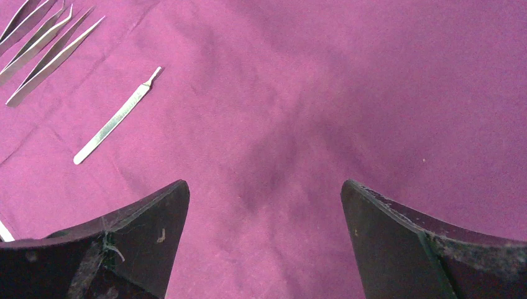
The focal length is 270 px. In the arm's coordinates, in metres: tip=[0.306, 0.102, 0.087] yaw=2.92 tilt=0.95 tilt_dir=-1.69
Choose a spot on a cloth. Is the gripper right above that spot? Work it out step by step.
Cloth: at (313, 93)
Where the gripper would land: (279, 181)
Offset right in the image ≈ 0.029 m
Offset up in the image ≈ 0.074 m
Image right, in the arm's axes = (cos(yaw), sin(yaw)) = (cos(2.92), sin(2.92)) = (-0.976, 0.220)
Image up, in the arm's axes = (-sin(yaw), cos(yaw)) = (-0.220, -0.976)
Move = offset right × image right + offset up × image up = 0.029 × (-0.976, 0.220) + 0.074 × (-0.220, -0.976) = (-0.045, -0.066) m
Target = tip + move = (0.306, 0.102) + (-0.045, -0.066) = (0.261, 0.036) m
Length of the move = √((-0.045)² + (-0.066)²) = 0.080 m
Lined up (within 0.02 m)? 0.080 ≥ 0.02, so no
